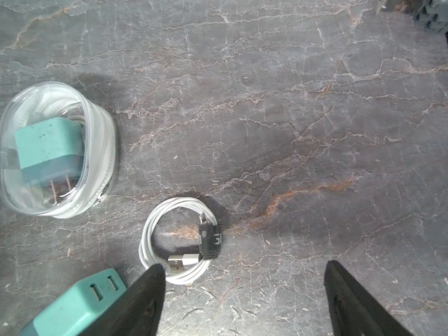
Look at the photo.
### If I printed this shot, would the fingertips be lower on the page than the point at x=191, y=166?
yes

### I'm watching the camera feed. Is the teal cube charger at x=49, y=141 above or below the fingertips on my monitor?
above

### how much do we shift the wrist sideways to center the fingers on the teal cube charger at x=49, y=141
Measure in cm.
left: 16.0

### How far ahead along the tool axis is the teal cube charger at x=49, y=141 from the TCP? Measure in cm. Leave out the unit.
8.7

